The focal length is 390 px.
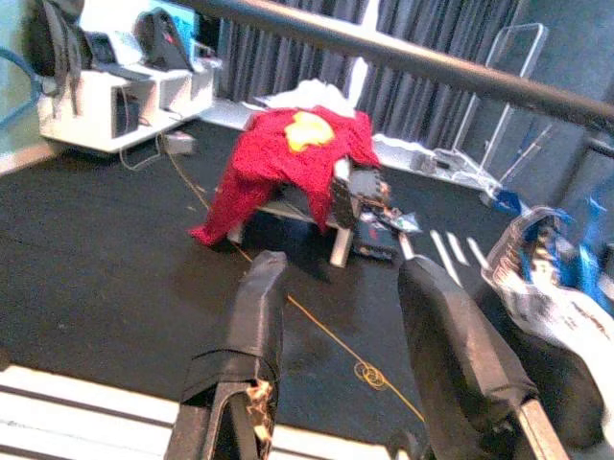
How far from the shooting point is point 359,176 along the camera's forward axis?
1.384 m

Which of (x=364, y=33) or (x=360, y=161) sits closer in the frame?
(x=364, y=33)

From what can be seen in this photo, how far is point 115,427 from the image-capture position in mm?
844

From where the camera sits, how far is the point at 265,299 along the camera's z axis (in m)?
0.078

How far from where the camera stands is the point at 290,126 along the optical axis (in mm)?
1487

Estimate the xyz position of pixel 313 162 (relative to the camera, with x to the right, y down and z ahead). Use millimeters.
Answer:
(24, -217, 1341)

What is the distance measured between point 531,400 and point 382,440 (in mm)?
1027

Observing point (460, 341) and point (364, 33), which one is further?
point (364, 33)

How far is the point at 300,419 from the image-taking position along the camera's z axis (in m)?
0.954

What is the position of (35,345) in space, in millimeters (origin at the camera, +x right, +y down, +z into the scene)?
(-672, 296, 974)

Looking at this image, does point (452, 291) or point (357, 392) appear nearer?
point (452, 291)

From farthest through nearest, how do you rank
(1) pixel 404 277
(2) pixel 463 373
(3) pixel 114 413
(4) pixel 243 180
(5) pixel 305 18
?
(4) pixel 243 180, (3) pixel 114 413, (5) pixel 305 18, (1) pixel 404 277, (2) pixel 463 373

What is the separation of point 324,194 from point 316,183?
0.045 m

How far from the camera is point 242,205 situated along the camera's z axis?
1349 mm

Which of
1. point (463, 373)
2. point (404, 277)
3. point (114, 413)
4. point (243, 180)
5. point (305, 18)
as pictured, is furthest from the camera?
point (243, 180)

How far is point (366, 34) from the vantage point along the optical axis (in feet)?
0.957

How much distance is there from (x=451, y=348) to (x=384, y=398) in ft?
3.609

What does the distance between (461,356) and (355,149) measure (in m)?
1.456

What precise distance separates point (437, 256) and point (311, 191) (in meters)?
0.849

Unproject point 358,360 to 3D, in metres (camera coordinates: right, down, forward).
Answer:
(0.153, 0.398, 1.157)

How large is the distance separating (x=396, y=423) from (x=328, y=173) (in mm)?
756

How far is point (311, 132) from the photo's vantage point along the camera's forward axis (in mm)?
1459

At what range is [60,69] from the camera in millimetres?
1673
